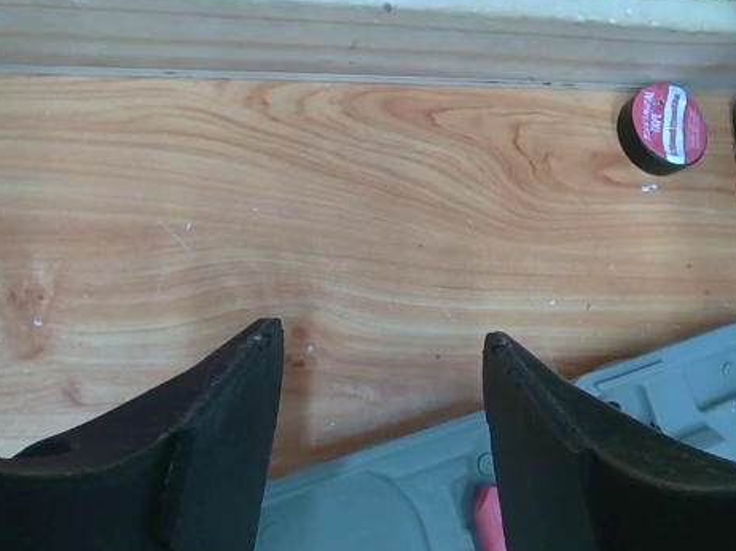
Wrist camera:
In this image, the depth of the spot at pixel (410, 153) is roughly 25.9 centimetres.
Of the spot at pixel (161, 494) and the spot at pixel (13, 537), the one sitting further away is the spot at pixel (161, 494).
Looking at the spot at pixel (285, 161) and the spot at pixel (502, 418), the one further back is the spot at pixel (285, 161).
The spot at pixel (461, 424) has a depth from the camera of 21.5 centimetres.
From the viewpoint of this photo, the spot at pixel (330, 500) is 20.9 centimetres away.
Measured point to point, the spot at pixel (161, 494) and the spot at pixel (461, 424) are 15.6 centimetres apart.
